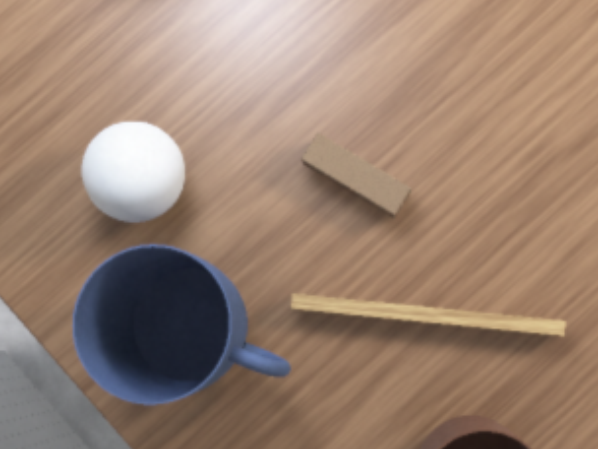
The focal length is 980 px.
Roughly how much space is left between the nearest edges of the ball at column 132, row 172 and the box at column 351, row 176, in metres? 0.078
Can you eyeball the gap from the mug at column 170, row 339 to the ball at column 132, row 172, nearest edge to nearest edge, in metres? 0.029
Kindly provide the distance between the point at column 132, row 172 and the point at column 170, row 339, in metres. 0.123
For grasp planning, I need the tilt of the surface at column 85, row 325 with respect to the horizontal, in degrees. 89
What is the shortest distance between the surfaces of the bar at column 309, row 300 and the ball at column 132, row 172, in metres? 0.099
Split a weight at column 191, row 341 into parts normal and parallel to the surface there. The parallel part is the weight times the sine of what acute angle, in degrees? 0
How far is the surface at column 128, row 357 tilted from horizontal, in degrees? 84
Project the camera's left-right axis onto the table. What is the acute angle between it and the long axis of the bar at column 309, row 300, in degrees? 6
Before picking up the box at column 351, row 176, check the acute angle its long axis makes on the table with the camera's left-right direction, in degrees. 31
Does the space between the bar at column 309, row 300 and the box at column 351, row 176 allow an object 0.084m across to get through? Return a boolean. False
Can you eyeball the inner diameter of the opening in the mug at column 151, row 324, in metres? 0.090
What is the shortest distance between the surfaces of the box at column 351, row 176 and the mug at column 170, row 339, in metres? 0.093
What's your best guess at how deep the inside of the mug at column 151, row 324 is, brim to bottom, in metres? 0.109
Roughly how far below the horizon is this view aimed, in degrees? 82
